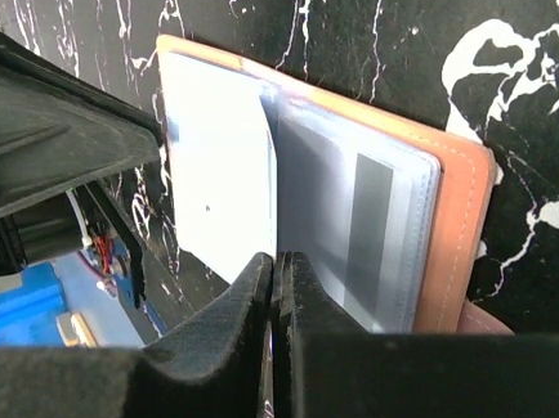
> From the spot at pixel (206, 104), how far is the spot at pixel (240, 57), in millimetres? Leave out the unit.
25
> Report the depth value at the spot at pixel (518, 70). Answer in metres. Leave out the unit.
0.097
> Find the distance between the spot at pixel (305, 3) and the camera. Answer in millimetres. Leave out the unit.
142
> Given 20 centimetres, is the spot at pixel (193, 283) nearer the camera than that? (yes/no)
no
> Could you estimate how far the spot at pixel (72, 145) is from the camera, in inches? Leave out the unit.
8.1
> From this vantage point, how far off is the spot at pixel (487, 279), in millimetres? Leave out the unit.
119
